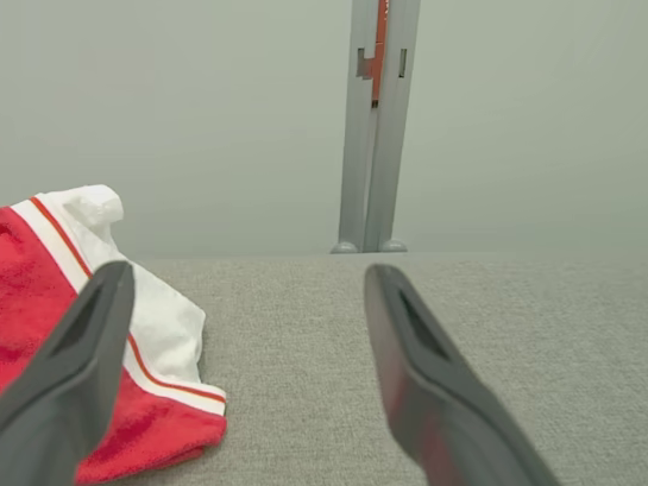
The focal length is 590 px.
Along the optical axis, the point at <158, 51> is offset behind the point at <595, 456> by 378 millimetres.
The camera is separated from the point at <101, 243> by 295 millimetres.
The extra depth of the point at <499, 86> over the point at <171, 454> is 512 millimetres.
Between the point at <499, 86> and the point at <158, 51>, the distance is 425 millimetres.
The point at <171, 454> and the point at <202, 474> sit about 19 millimetres from each other.
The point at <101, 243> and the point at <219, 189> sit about 472 millimetres from each other.
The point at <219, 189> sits 762 millimetres from the camera.
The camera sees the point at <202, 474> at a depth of 267 millimetres.
